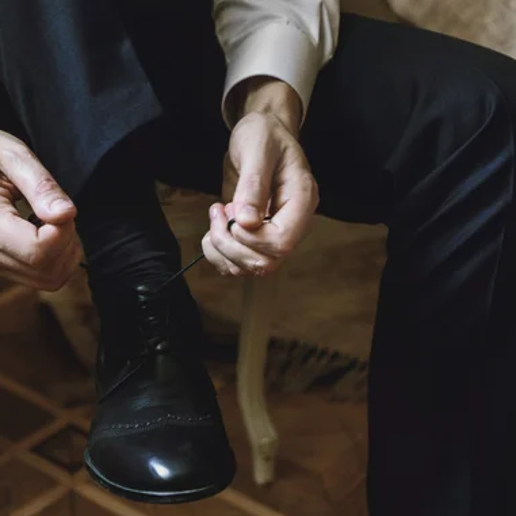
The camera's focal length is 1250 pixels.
<question>Test: the black dress shoe at [157, 402] width greater than 20 centimetres? (yes/no)</question>
<answer>no</answer>
<question>Need the shoe toe cap at [164, 463]'s length. Report lengths in cm. Answer in a sentence.</question>
<answer>It comes to about 10.6 centimetres.</answer>
<question>Depth reading at the shoe toe cap at [164, 463] in cm? Tell me briefly.</question>
<answer>Maybe 89.7 centimetres.</answer>
